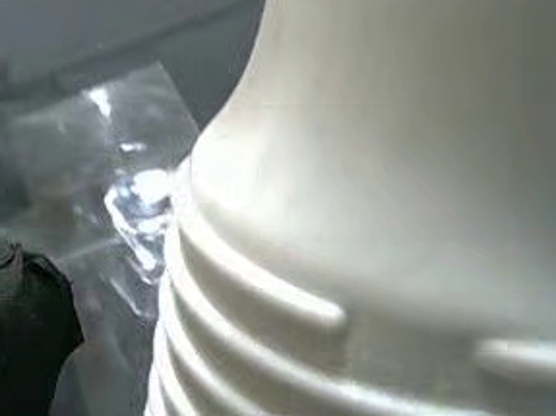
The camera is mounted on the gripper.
> i need the depth for the spot at (520,351)
(A) 10.3 inches
(B) 6.4 inches
(C) 2.4 inches
(D) 3.9 inches
C
> Need depth of the spot at (210,267) from the camera.
(A) 10.7 inches
(B) 6.8 inches
(C) 2.8 inches
(D) 4.4 inches
C
> Estimate how far from the lens the spot at (159,407) is.
(A) 2.0 inches
(B) 3.3 inches
(C) 1.2 inches
B
> what is distance of the spot at (196,41) to the camera
(A) 11.6 inches
(B) 5.4 inches
A
> Find out if the spot at (119,16) is farther than 30 inches from the camera
(A) No
(B) Yes
A
> Can you tell how far the spot at (334,31) is from the camera?
(A) 2.6 inches
(B) 1.1 inches
(C) 1.7 inches
A
